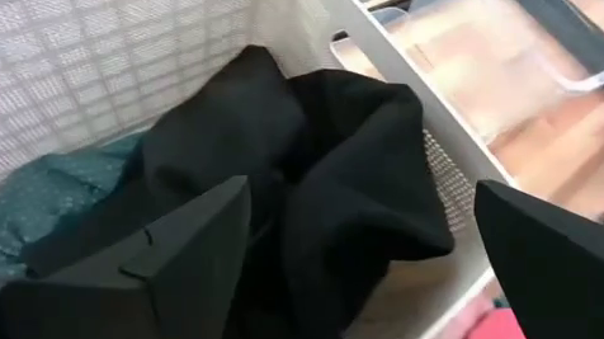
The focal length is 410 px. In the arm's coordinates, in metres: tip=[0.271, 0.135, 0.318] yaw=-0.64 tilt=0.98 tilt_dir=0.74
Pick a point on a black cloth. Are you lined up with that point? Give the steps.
Black cloth: at (336, 164)
Going straight down, the gripper lands at: (256, 325)
Offset right in the picture ≈ 0.027 m
Offset up in the picture ≈ 0.075 m
Picture right, in the arm's axes = (cos(yaw), sin(yaw)) = (cos(-0.64), sin(-0.64)) = (0.802, -0.597)
Picture up, in the arm's axes = (-sin(yaw), cos(yaw)) = (0.597, 0.802)
Move = offset right * picture right + offset up * picture up = 0.027 * (0.802, -0.597) + 0.075 * (0.597, 0.802) = (0.066, 0.044) m
New position = tip + move = (0.271, 0.135) + (0.066, 0.044) = (0.337, 0.179) m
Distance to move = sqrt(0.066^2 + 0.044^2) = 0.079 m
Lined up (within 0.02 m)? 0.079 >= 0.02, so no
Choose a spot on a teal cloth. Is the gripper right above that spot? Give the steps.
Teal cloth: at (32, 208)
Going straight down, the gripper lands at: (256, 325)
Offset right in the picture ≈ -0.193 m
Offset up in the picture ≈ 0.090 m
Picture right, in the arm's axes = (cos(yaw), sin(yaw)) = (cos(-0.64), sin(-0.64)) = (0.802, -0.597)
Picture up, in the arm's axes = (-sin(yaw), cos(yaw)) = (0.597, 0.802)
Move = offset right * picture right + offset up * picture up = -0.193 * (0.802, -0.597) + 0.090 * (0.597, 0.802) = (-0.101, 0.187) m
New position = tip + move = (0.271, 0.135) + (-0.101, 0.187) = (0.170, 0.322) m
Distance to move = sqrt((-0.101)^2 + 0.187^2) = 0.213 m
Lined up (within 0.02 m)? 0.213 >= 0.02, so no
